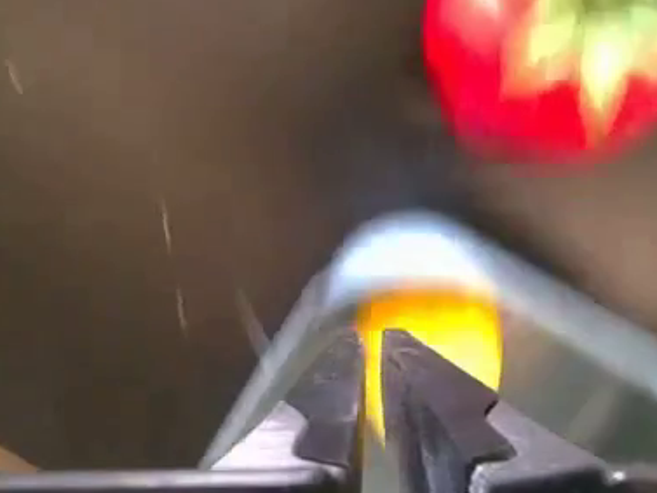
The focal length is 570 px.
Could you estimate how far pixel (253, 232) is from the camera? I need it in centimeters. 20.8
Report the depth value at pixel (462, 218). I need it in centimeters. 20.0
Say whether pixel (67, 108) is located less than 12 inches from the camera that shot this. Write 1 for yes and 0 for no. 1
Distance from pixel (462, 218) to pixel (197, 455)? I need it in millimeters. 151
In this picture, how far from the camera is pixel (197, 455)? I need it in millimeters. 243
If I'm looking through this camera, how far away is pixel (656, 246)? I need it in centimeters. 19.7
